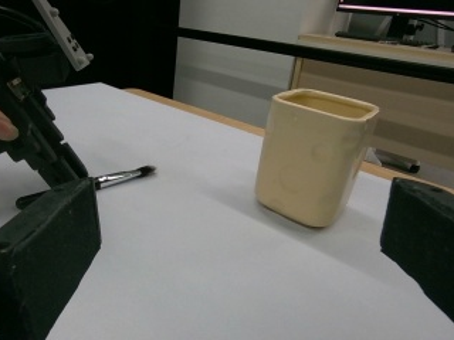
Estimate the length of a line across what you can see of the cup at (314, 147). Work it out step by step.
Actual size ≈ 13.1 cm
Edge pixels: (296, 220), (328, 93)
Apparent size = sqrt((328 - 296)^2 + (220 - 93)^2) = 131 px
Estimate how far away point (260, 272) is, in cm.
22.8
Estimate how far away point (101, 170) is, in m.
0.346
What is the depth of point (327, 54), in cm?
106.3
